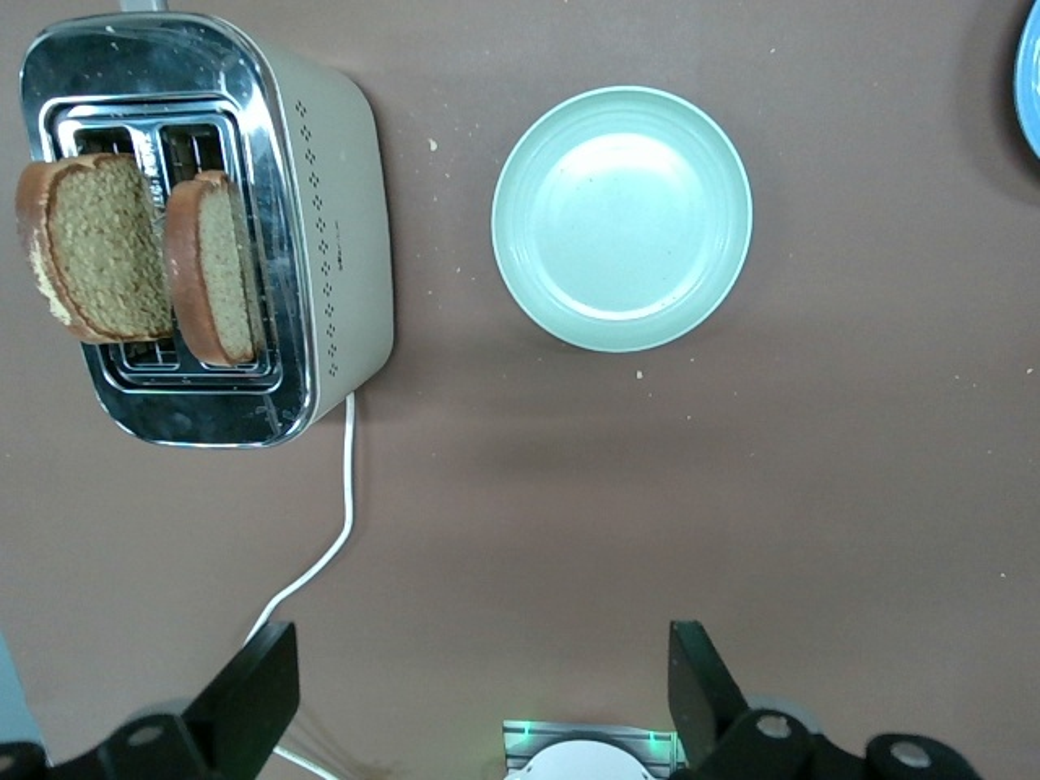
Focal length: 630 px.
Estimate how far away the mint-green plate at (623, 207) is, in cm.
47.3
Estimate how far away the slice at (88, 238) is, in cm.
33.5
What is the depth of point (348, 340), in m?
0.438
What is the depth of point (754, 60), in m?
0.460
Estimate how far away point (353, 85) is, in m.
0.472
